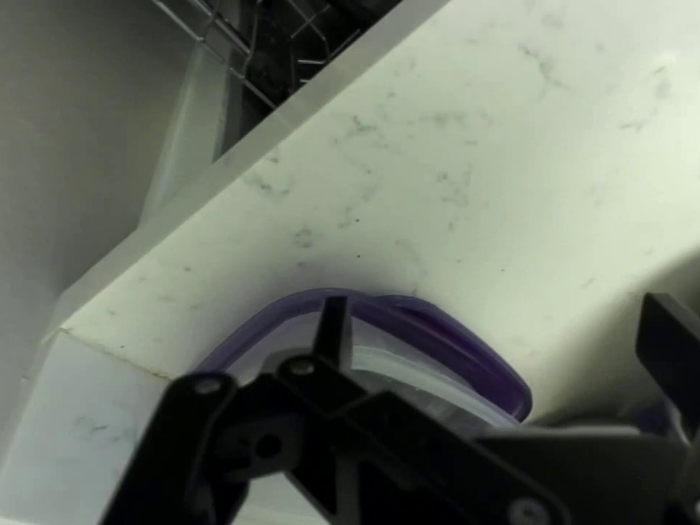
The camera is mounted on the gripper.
Could you check if point 528,293 is closer to the camera than 0.25 m? Reply YES or NO. NO
Could you check if point 663,214 is closer to the camera than 0.1 m? Reply YES or NO. NO
Could you check if point 125,152 is closer to the camera than 0.22 m? Reply YES or NO. NO
Could you check if point 483,339 is closer to the camera than 0.91 m? Reply YES or NO. YES
Could you check if point 407,214 is closer to the camera than 0.53 m? Reply YES or NO. YES
